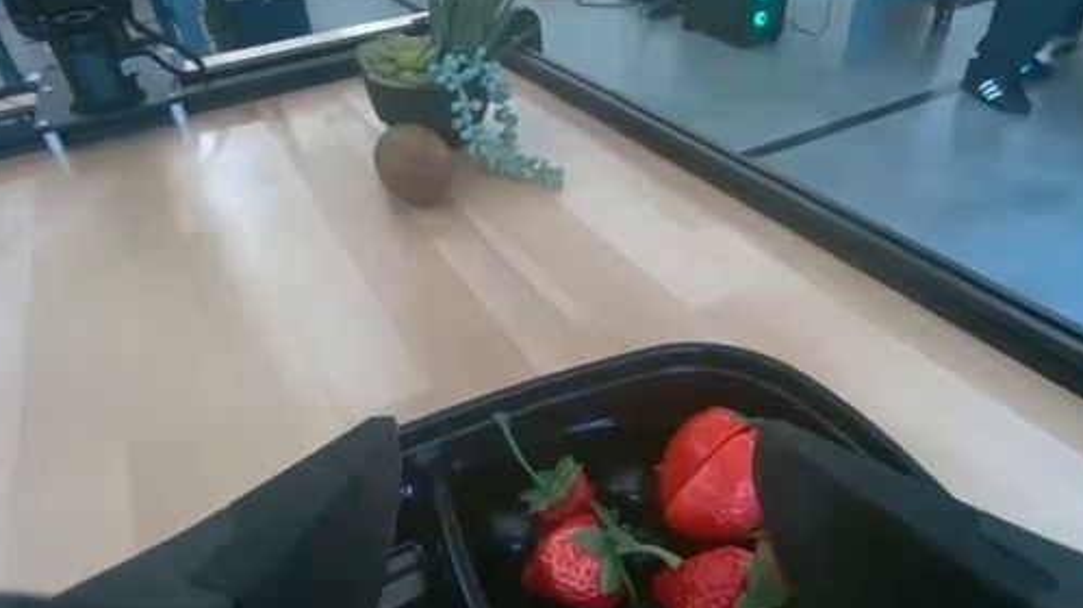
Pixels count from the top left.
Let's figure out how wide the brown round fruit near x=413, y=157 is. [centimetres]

About 5.7 centimeters across.

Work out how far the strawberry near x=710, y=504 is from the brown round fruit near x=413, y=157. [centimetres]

It's about 32.1 centimeters.

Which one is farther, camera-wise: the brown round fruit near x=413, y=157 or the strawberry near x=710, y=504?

The brown round fruit is further.

